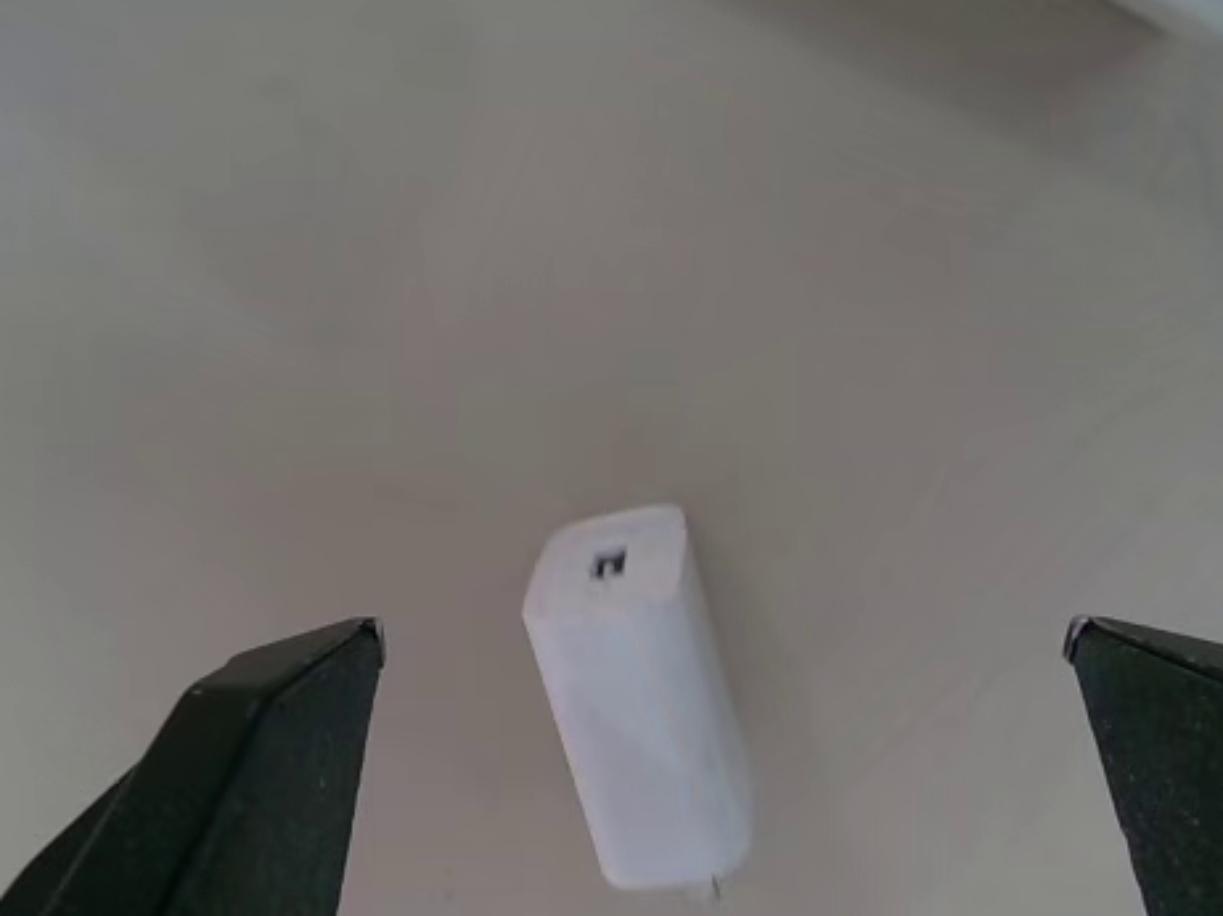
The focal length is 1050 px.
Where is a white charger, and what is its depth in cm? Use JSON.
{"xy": [634, 700], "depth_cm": 14.6}
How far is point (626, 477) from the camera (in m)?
0.16
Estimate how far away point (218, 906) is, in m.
0.07
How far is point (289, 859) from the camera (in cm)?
7.7
